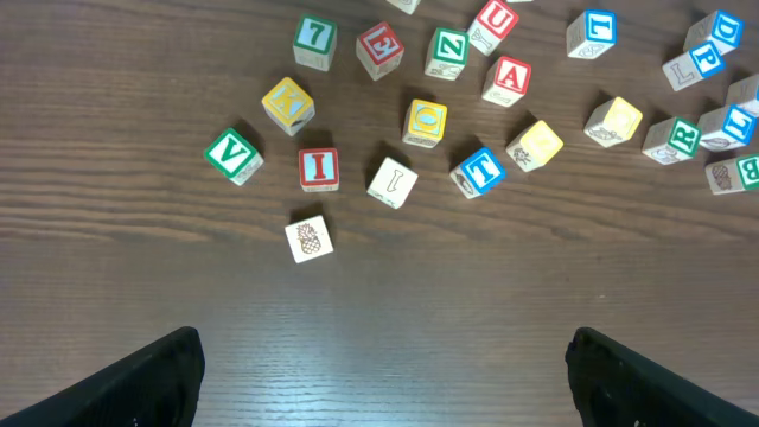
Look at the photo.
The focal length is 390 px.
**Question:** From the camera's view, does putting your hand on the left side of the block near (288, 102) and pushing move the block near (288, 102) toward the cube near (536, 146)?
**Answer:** yes

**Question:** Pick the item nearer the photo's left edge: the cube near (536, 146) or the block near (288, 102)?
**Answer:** the block

